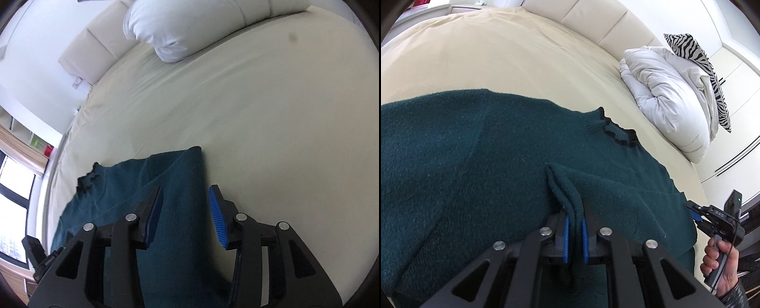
Can you tell how far the surface at (x=447, y=145) is from the camera? -> 7.4 centimetres
What's the camera's distance to the cream bed sheet near (x=503, y=54)? -> 18.8 centimetres
Find the depth of the dark green knit sweater near (x=479, y=150). -> 8.8 centimetres
What's the distance from my viewpoint to the surface at (x=620, y=264)? -> 4.9 centimetres
Guess how far the black-trimmed collar near (x=618, y=135) is from the lens. -> 23.0 centimetres
How far is the cream bed sheet near (x=503, y=54) away from the dark green knit sweater near (x=479, y=150)? -> 19.3 centimetres
farther from camera: the surface at (x=558, y=50) or the surface at (x=486, y=135)? -> the surface at (x=558, y=50)
Is it the case that the surface at (x=491, y=243) is closer to the camera than the surface at (x=536, y=125)? Reply YES or NO. -> YES
